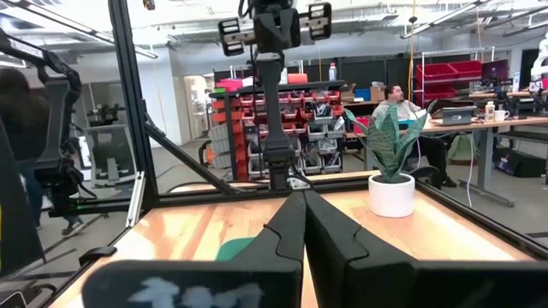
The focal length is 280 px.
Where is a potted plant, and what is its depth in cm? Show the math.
Pixel: (389, 145)
Edges: (389, 107), (389, 216)
Size in pixels = 216 - 107 = 109 px
Actual size ≈ 23.0 cm
Depth = focal length * actual size / size in pixels = 280 * 23.0 / 109 = 59.1 cm
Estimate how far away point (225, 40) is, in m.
0.441
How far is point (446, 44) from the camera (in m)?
4.558
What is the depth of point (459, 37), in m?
4.554
